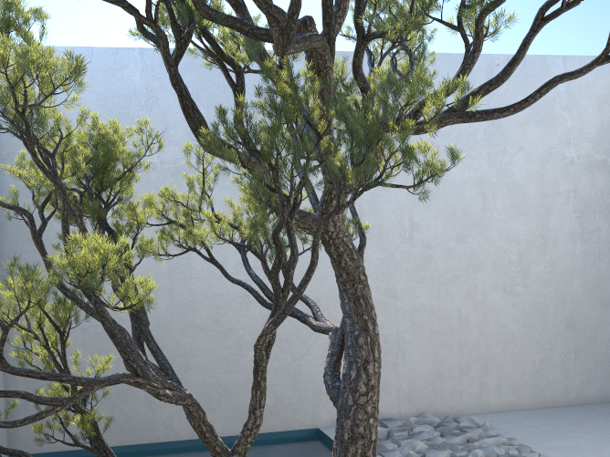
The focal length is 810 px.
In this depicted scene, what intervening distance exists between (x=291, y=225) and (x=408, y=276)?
3.71 m

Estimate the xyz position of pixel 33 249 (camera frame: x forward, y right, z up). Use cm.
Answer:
(554, -183, -15)

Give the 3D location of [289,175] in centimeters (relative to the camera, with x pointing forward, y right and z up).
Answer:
(239, -5, 15)

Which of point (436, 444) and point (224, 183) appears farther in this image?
point (224, 183)

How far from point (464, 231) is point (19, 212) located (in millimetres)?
4039

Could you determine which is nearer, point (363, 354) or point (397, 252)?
point (363, 354)

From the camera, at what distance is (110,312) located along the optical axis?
5609 mm

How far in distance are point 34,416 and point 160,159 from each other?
3746 mm

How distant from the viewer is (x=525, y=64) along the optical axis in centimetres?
634

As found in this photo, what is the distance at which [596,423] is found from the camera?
17.9 feet

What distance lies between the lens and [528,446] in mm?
4821

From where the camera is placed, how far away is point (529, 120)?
20.7 feet

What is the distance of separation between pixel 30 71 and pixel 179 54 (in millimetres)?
481

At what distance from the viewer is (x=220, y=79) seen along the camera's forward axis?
587 cm

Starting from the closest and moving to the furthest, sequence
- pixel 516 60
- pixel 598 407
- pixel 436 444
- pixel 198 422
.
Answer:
pixel 516 60, pixel 198 422, pixel 436 444, pixel 598 407

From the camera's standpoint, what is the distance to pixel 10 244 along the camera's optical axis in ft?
18.1

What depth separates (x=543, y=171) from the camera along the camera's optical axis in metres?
6.31

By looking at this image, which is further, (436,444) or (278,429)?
(278,429)

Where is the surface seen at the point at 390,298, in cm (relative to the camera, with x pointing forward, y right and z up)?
(601, 64, -53)

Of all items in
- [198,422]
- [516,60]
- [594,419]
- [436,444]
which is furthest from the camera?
[594,419]

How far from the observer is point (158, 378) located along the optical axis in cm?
271

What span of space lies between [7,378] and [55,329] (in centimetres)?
281

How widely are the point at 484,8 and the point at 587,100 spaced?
465 centimetres
